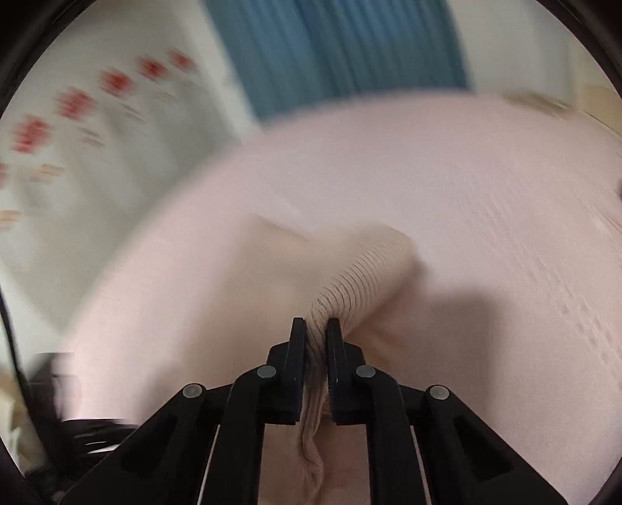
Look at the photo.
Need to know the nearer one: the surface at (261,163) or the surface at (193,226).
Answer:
The surface at (193,226).
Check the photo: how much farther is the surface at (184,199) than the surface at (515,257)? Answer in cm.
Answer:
64.0 centimetres.
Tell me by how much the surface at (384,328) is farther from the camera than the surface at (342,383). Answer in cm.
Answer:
12.8 centimetres.
